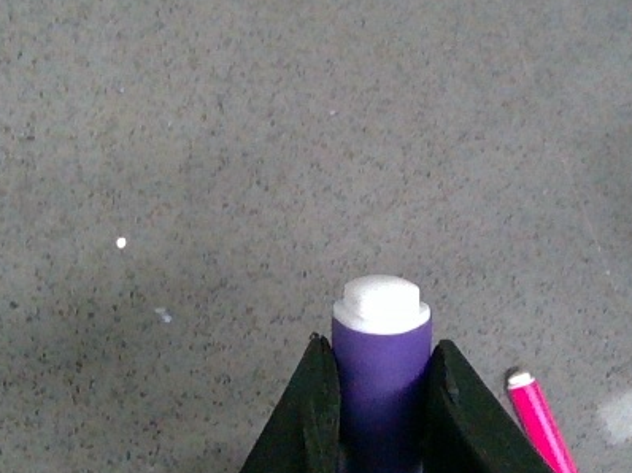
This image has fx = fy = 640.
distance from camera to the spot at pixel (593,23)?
That's 47.6 cm.
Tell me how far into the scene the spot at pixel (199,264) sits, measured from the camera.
Looks like 30.0 cm.
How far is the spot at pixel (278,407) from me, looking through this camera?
It's 8.2 cm away.
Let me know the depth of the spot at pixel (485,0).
Depth: 44.0 cm.
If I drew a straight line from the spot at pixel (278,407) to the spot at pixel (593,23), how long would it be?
Close to 48.6 cm.
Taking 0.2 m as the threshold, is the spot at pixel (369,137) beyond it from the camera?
Yes.
